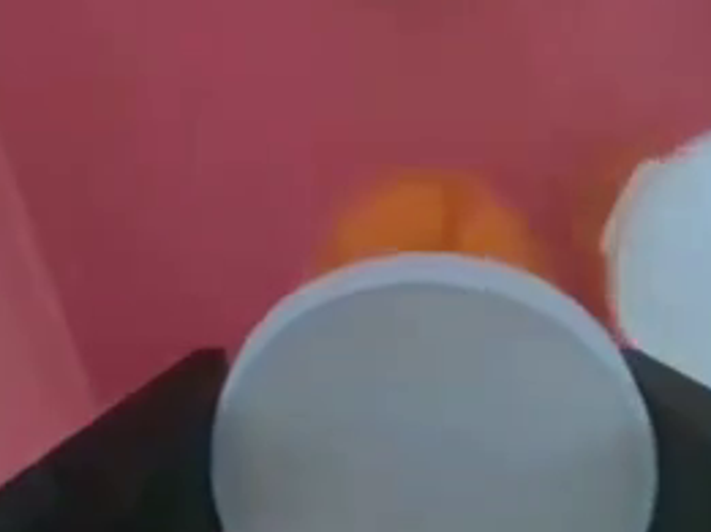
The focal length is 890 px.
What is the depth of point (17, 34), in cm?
20.7
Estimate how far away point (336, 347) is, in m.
0.088
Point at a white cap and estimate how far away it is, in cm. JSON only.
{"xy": [434, 451], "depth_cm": 8.9}
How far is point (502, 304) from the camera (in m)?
0.087
